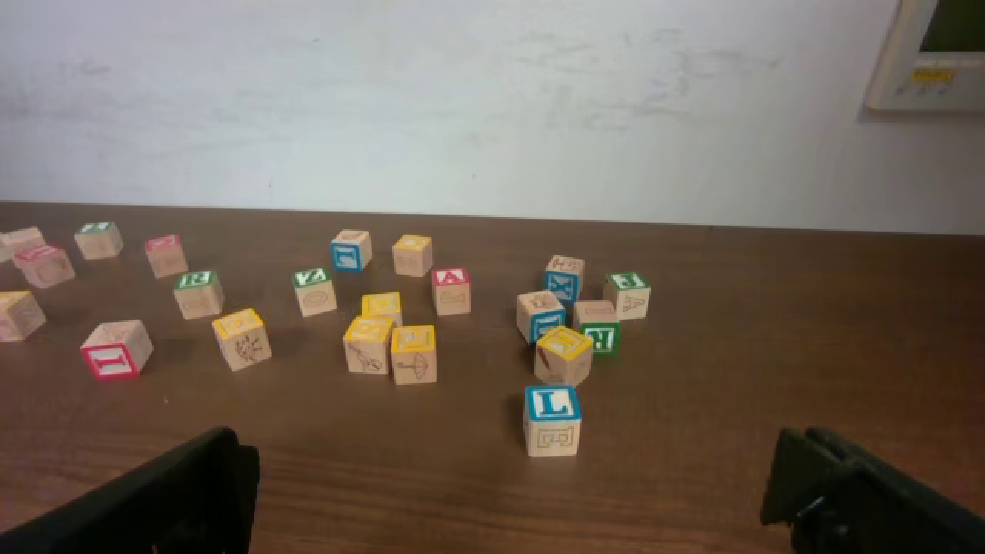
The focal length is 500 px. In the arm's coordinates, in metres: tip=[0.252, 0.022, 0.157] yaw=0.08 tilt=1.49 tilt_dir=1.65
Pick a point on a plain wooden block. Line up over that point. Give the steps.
Plain wooden block: pixel (367, 337)
Spot straight below the gripper: below the image
Offset right in the image ≈ -0.093 m
Offset up in the image ≈ 0.229 m
Image right, in the arm's axes = (cos(yaw), sin(yaw)) = (cos(0.08), sin(0.08)) = (0.997, 0.080)
Image up, in the arm's axes = (-sin(yaw), cos(yaw)) = (-0.080, 0.997)
Move = offset right × image right + offset up × image up = -0.093 × (0.997, 0.080) + 0.229 × (-0.080, 0.997) = (-0.111, 0.221) m
New position = tip + move = (0.252, 0.022) + (-0.111, 0.221) = (0.141, 0.243) m
Distance to move = √((-0.111)² + 0.221²) = 0.247 m
Lined up to begin with (within 0.02 m)? 0.247 ≥ 0.02, so no
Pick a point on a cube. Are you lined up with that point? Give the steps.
Cube: pixel (411, 345)
Spot straight below the gripper: below the image
Offset right in the image ≈ -0.059 m
Offset up in the image ≈ 0.219 m
Image right, in the arm's axes = (cos(yaw), sin(yaw)) = (cos(0.08), sin(0.08)) = (0.997, 0.080)
Image up, in the arm's axes = (-sin(yaw), cos(yaw)) = (-0.080, 0.997)
Move = offset right × image right + offset up × image up = -0.059 × (0.997, 0.080) + 0.219 × (-0.080, 0.997) = (-0.076, 0.214) m
New position = tip + move = (0.252, 0.022) + (-0.076, 0.214) = (0.176, 0.236) m
Distance to move = √((-0.076)² + 0.214²) = 0.227 m
Lined up (within 0.02 m)? 0.227 ≥ 0.02, so no
